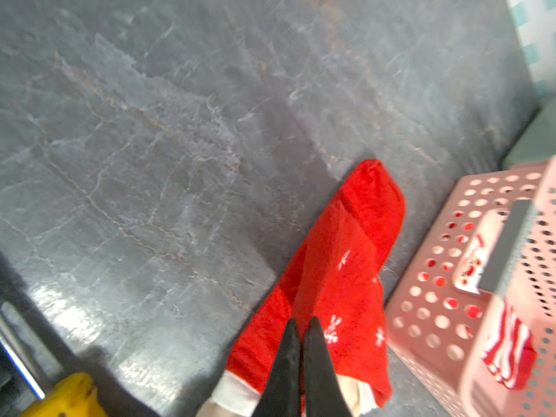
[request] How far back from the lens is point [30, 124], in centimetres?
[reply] Approx. 12.5 centimetres.
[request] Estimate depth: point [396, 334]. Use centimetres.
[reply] Approx. 18.0 centimetres.
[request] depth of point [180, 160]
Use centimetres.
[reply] Approx. 14.9 centimetres.
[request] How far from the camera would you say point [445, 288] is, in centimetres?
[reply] Approx. 17.0 centimetres.
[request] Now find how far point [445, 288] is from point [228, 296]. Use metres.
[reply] Approx. 0.163 metres.
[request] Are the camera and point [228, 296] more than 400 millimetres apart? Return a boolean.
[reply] False
